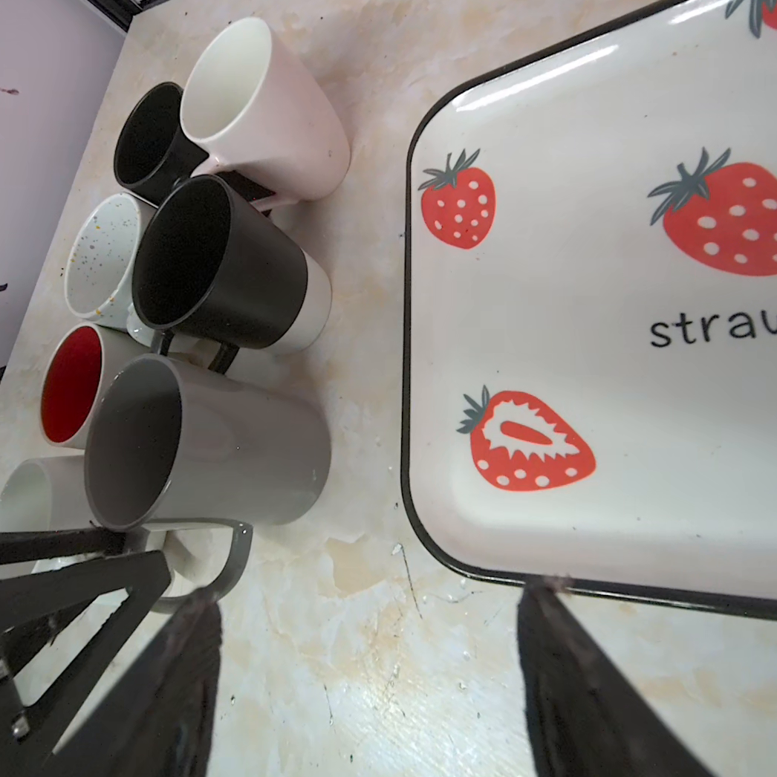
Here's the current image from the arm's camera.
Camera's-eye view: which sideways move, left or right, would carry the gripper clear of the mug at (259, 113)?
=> Right
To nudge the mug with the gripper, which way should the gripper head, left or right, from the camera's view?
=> Left
